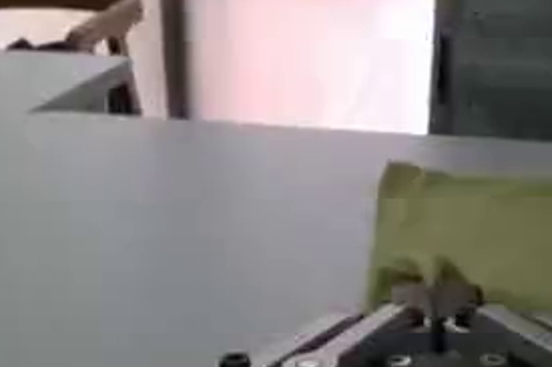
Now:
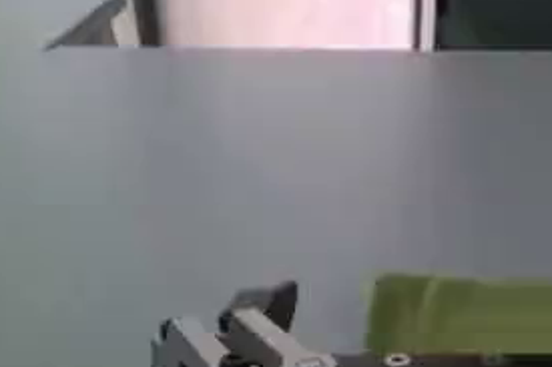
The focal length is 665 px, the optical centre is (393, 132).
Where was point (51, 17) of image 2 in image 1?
[52, 83]
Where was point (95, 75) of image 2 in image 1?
[64, 137]
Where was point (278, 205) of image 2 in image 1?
[189, 268]
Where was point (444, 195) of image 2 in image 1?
[360, 269]
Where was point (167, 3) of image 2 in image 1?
[196, 86]
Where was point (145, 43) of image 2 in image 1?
[172, 123]
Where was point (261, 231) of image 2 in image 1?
[163, 292]
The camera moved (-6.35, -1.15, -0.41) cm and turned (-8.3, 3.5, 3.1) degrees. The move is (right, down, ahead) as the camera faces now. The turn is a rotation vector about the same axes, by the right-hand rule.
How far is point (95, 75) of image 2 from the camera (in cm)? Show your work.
In image 1: (64, 137)
Lens distortion: small
With the camera's turn undone = (64, 137) rotated by (8.3, -3.5, -3.1) degrees = (7, 58)
Disparity in x = 7 - 95 = -88 px
Pixels from centre = 7 - 393 = -386 px
Depth = (focal length * move right - pixels from centre * move ahead) / disparity = (665 * (-6.35) - (-386) * (-0.41)) / (-88) = (-4222.75 - 158.26) / (-88) = -4381.01 / (-88) = 49.8 cm
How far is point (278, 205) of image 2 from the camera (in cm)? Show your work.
In image 1: (189, 268)
Lens distortion: small
With the camera's turn undone = (189, 268) rotated by (8.3, -3.5, -3.1) degrees = (153, 183)
Disparity in x = 153 - 278 = -125 px
Pixels from centre = 153 - 393 = -240 px
Depth = (focal length * move right - pixels from centre * move ahead) / disparity = (665 * (-6.35) - (-240) * (-0.41)) / (-125) = (-4222.75 - 98.4) / (-125) = -4321.15 / (-125) = 34.6 cm
